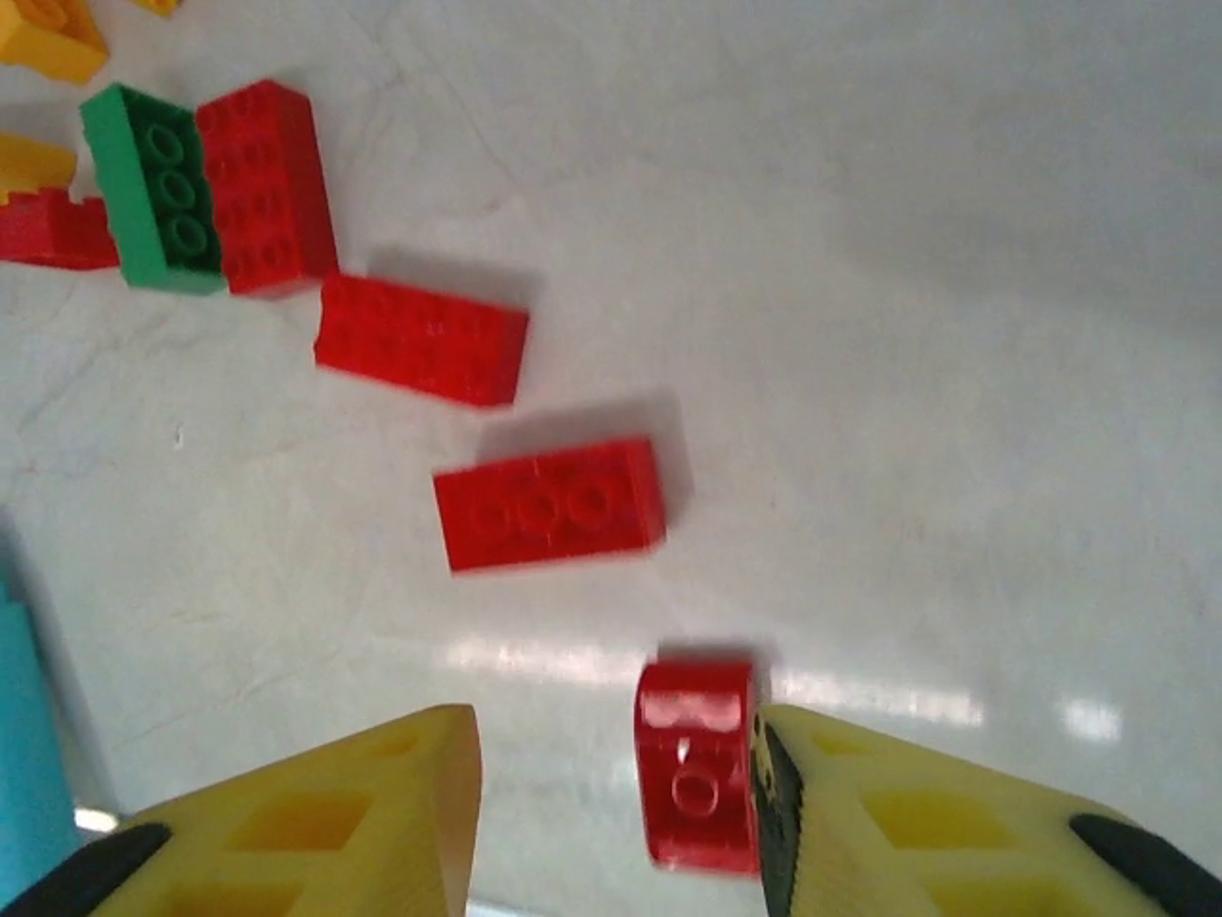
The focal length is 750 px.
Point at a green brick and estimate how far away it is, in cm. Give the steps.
Location: (142, 138)
Endpoints: (129, 88), (183, 291)
Span in the image = sqrt((183 - 129)**2 + (291 - 88)**2) = 210 px
Real span ~ 6.7 cm
Depth = focal length * real span / span in the image = 750 * 6.7 / 210 = 23.9 cm
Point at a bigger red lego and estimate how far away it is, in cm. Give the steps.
Location: (256, 132)
Endpoints: (249, 87), (286, 292)
Span in the image = sqrt((286 - 249)**2 + (292 - 87)**2) = 208 px
Real span ~ 6.5 cm
Depth = focal length * real span / span in the image = 750 * 6.5 / 208 = 23.4 cm
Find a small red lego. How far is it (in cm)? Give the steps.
Location: (583, 501)
Endpoints: (444, 529), (660, 489)
Span in the image = sqrt((660 - 444)**2 + (529 - 489)**2) = 220 px
Real span ~ 6.6 cm
Depth = focal length * real span / span in the image = 750 * 6.6 / 220 = 22.5 cm
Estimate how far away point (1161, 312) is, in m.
0.176
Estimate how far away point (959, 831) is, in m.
0.069
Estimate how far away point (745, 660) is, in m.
0.220
